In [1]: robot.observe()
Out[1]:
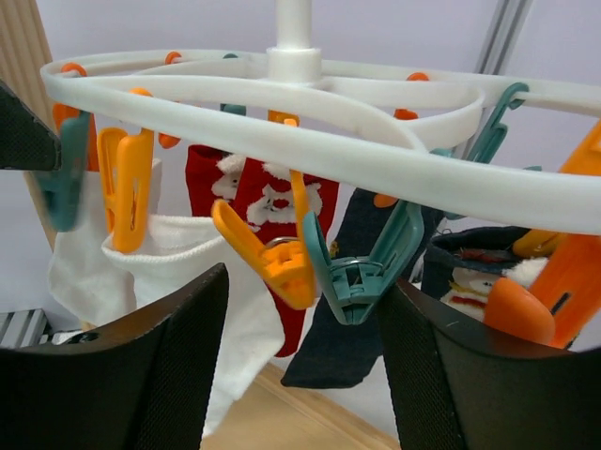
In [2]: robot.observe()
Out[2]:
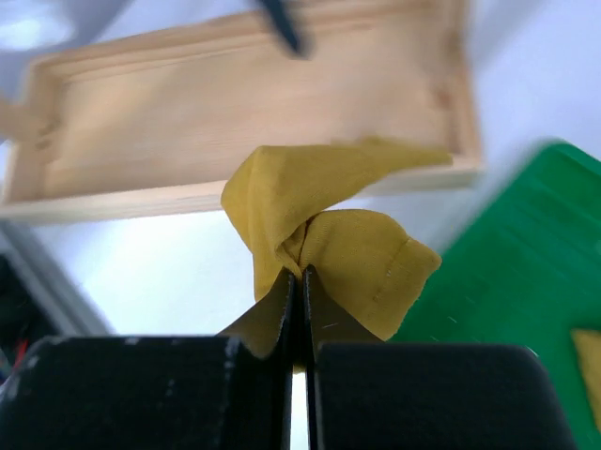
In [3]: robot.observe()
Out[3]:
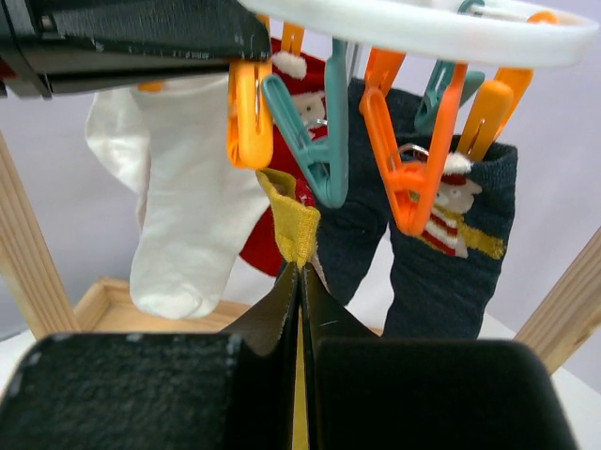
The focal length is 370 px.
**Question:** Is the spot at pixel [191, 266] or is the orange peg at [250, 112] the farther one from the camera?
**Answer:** The spot at pixel [191, 266]

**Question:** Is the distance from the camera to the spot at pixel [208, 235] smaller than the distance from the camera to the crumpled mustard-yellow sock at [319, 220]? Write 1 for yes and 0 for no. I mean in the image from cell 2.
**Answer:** 0

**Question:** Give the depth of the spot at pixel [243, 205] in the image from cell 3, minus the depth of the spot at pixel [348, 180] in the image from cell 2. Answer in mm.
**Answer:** 136mm

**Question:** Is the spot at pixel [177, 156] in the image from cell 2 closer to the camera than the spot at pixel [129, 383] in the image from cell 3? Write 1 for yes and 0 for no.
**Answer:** 0

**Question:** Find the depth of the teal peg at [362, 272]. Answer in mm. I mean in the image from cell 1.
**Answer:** 119mm

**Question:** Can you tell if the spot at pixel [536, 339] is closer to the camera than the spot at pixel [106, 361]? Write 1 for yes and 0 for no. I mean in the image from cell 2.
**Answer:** 0

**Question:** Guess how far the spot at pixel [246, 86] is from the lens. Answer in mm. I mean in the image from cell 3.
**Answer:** 147mm

